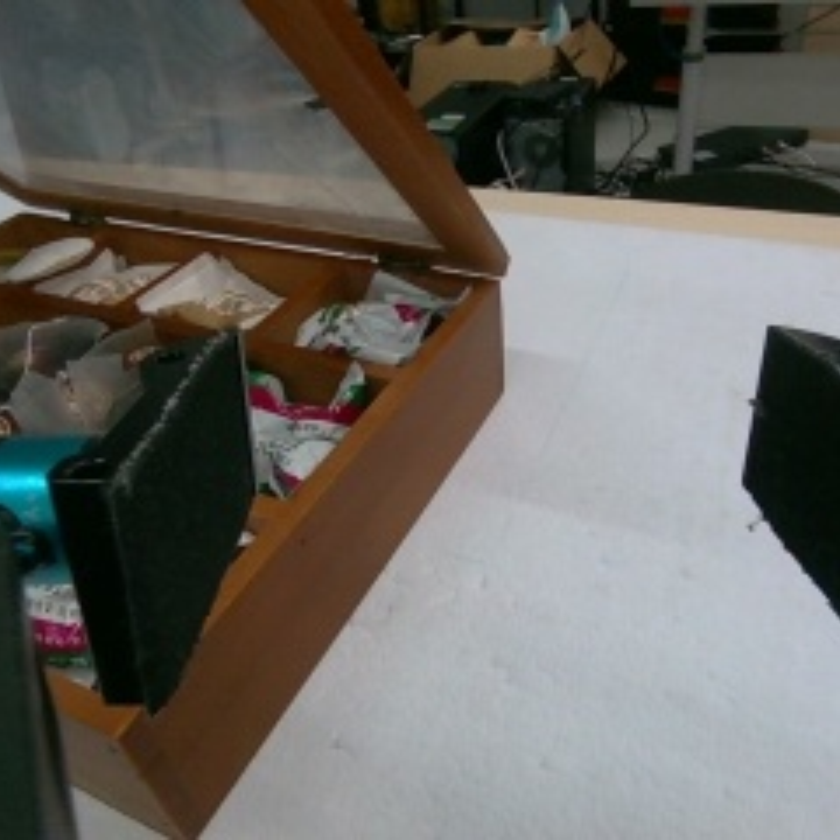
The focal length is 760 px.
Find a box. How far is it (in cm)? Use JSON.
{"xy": [481, 50], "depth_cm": 247.0}
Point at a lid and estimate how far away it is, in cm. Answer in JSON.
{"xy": [211, 113], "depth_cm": 25.8}
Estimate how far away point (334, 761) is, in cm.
19.2
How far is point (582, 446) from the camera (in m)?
0.28
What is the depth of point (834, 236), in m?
0.43
